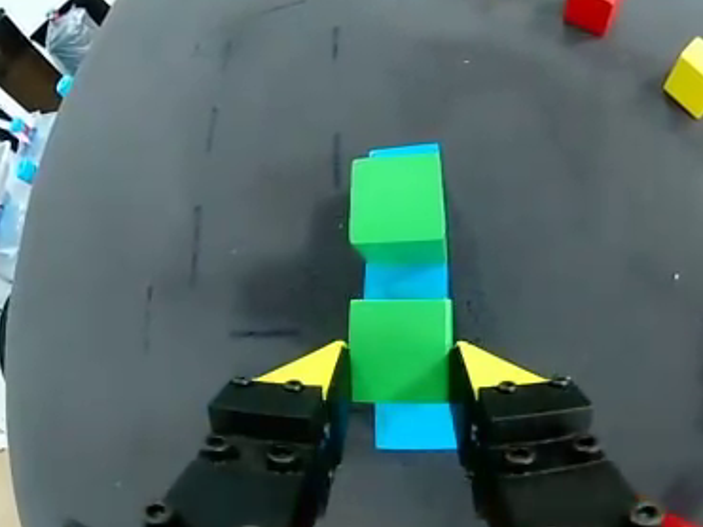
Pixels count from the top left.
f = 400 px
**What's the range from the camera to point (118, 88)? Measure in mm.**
about 281 millimetres

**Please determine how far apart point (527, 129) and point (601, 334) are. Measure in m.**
about 0.108 metres

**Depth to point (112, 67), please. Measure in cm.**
about 29.6 centimetres

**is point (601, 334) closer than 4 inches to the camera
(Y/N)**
N

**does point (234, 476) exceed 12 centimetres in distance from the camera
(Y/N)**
N

